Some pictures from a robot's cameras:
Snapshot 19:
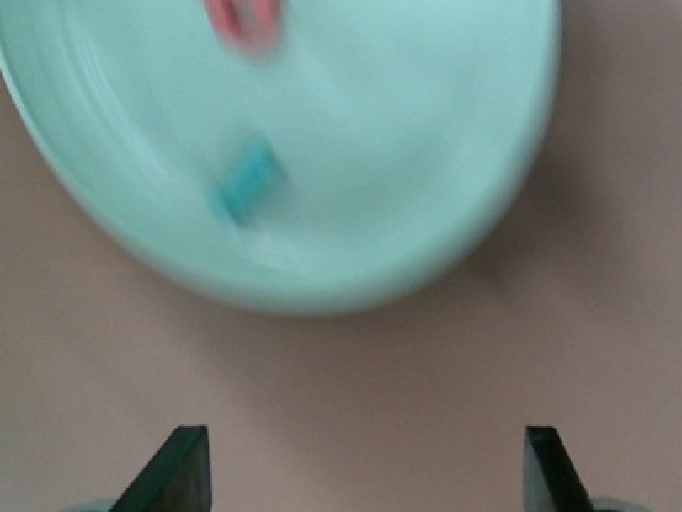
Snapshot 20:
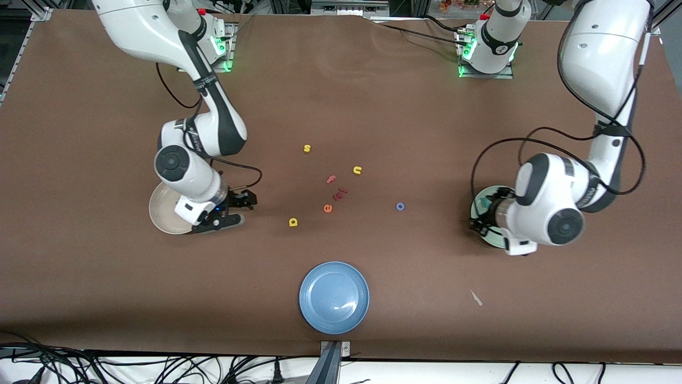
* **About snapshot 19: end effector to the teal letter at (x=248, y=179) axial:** 9.4 cm
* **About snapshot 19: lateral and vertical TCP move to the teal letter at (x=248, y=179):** left 5.1 cm; up 6.3 cm
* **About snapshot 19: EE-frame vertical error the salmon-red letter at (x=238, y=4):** up 12.6 cm
